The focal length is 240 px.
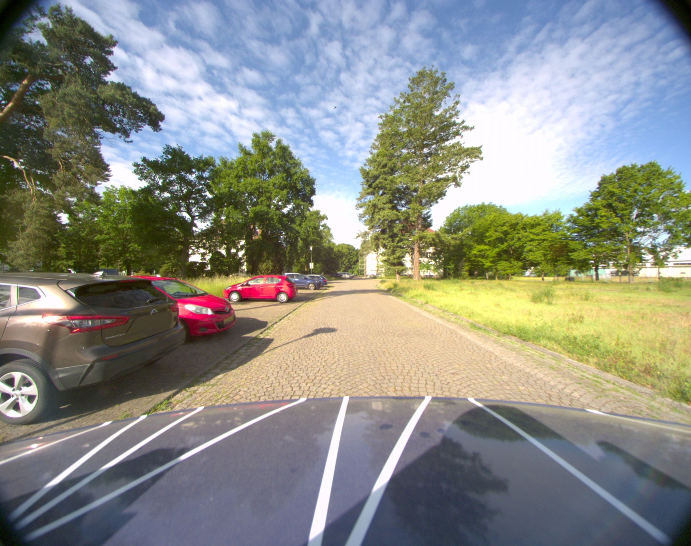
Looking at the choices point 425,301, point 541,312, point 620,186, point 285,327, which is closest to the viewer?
point 285,327

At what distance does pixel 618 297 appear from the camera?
1403cm

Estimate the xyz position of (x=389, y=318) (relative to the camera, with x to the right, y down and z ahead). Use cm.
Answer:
(155, 154, 878)

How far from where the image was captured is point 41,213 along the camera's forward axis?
1635cm

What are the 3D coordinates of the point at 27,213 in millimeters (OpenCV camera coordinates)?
(-23232, -4516, 17672)

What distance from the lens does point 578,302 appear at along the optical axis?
1245cm

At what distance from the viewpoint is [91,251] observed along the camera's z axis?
132 feet

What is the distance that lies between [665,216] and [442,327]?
29.3 m

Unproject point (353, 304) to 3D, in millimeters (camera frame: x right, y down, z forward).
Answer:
(321, 1507, 12619)

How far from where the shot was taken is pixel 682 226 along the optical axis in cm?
1932

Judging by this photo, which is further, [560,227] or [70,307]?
[560,227]

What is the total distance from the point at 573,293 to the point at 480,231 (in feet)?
79.6

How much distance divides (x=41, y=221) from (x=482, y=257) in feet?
160

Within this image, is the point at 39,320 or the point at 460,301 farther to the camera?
the point at 460,301

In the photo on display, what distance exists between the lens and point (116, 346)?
3.00 meters

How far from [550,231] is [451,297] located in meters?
28.5

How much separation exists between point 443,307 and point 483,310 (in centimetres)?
153

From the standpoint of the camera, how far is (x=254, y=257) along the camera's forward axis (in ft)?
129

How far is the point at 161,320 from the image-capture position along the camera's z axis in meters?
3.59

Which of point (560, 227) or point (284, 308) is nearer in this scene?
point (284, 308)

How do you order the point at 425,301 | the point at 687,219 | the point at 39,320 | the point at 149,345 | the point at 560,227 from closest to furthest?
the point at 39,320
the point at 149,345
the point at 425,301
the point at 687,219
the point at 560,227

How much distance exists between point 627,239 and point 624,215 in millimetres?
3305

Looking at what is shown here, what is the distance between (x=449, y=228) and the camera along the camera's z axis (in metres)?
57.9
